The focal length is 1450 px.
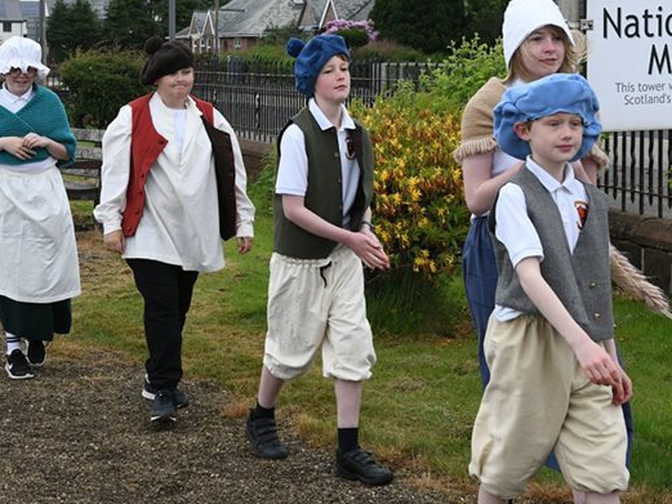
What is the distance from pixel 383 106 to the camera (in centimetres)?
986

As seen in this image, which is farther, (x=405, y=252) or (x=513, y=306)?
(x=405, y=252)

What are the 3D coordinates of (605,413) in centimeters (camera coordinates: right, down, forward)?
(80, 48, 431)

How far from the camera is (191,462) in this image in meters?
6.34

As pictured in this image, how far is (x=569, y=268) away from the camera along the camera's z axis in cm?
426

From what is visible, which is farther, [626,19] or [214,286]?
[214,286]

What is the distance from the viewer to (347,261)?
6.22 m

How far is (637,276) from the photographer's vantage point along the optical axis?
500cm

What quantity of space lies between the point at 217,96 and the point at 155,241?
15471 millimetres

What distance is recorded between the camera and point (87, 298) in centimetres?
1093

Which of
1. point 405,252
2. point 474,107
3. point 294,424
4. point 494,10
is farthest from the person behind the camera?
point 494,10

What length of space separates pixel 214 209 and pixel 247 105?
13.6 m

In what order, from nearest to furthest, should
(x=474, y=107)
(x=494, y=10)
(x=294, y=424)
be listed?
(x=474, y=107), (x=294, y=424), (x=494, y=10)

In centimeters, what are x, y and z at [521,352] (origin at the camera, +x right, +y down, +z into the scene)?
(55, 30, 433)

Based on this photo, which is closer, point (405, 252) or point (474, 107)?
point (474, 107)

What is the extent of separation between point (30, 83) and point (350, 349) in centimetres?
315

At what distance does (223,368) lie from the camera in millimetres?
8377

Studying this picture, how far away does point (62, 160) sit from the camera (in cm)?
841

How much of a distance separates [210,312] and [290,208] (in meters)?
4.36

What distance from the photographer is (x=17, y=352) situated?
8224 millimetres

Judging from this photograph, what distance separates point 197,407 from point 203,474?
133 cm

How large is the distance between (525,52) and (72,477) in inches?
105

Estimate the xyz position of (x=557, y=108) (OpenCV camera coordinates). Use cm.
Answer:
(65, -42, 424)
